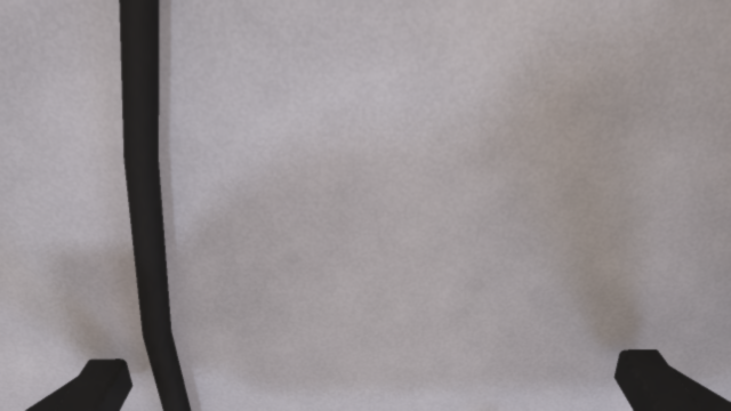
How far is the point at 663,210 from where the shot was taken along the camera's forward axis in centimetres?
10.8

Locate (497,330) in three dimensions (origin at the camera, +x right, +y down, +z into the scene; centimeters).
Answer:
(3.0, 2.8, 12.1)

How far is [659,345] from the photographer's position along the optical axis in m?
0.123

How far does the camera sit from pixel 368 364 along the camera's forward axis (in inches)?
4.94

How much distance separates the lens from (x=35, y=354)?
0.407 feet

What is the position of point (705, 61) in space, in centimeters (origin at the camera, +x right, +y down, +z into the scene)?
(6.0, -2.5, 9.5)

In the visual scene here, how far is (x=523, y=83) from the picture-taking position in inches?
3.81

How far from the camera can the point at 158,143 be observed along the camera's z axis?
9.9cm

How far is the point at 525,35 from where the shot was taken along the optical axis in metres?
0.093

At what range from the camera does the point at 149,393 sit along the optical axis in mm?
129

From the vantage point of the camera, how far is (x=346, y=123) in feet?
0.328
